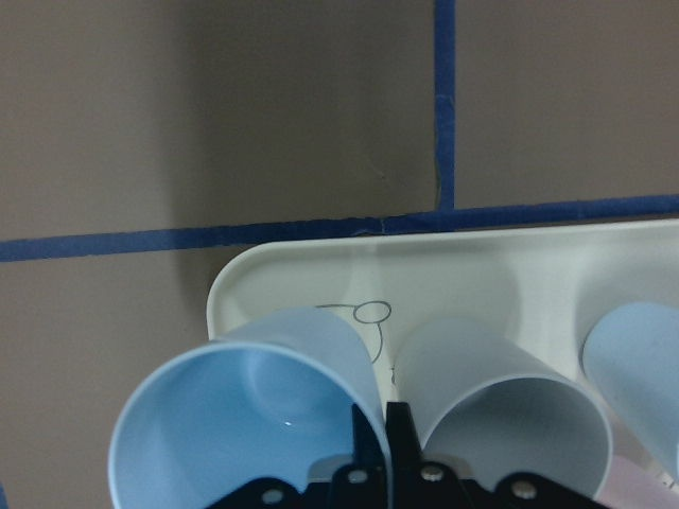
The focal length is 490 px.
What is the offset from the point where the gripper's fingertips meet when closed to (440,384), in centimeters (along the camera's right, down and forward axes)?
(2.4, -1.0, 2.3)

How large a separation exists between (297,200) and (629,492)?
218mm

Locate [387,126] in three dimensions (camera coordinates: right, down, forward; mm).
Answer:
(21, -60, 226)

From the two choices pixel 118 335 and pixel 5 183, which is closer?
pixel 5 183

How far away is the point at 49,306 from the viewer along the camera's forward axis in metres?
0.227

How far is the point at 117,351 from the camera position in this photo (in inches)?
9.29

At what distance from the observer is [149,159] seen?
8.53 inches

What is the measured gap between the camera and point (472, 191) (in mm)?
239

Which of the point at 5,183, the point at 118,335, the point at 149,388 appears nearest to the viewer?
the point at 149,388

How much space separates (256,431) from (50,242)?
12.4 centimetres

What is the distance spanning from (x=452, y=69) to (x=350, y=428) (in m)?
0.165

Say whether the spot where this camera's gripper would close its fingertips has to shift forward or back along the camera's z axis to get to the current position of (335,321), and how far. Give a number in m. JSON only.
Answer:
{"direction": "forward", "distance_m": 0.061}

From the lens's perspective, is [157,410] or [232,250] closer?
[157,410]

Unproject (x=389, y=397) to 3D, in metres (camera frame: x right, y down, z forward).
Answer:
(0.025, 0.073, 0.255)

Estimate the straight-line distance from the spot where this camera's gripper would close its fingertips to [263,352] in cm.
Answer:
6.8

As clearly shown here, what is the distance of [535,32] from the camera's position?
22.3 centimetres

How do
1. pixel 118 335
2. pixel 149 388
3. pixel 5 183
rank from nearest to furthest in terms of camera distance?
pixel 149 388 < pixel 5 183 < pixel 118 335

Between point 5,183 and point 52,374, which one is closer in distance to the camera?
point 5,183

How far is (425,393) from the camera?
0.186 meters

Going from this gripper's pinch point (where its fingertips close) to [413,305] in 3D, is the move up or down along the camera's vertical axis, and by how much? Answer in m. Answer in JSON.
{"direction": "up", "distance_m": 0.033}

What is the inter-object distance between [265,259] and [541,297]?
14.0 cm

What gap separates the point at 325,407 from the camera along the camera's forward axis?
8.33 inches

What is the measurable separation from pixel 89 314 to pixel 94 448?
0.072 meters

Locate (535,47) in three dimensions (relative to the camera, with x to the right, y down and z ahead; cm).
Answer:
(8.8, -9.6, 22.5)

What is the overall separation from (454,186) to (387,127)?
43 millimetres

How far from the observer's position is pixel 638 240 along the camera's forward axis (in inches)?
9.85

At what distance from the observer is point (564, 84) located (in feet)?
0.758
